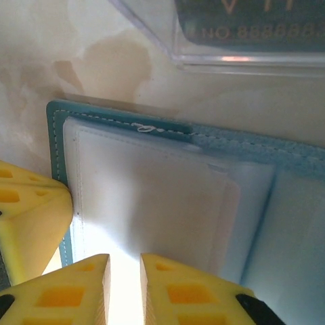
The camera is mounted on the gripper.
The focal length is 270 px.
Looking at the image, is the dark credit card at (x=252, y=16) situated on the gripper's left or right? Right
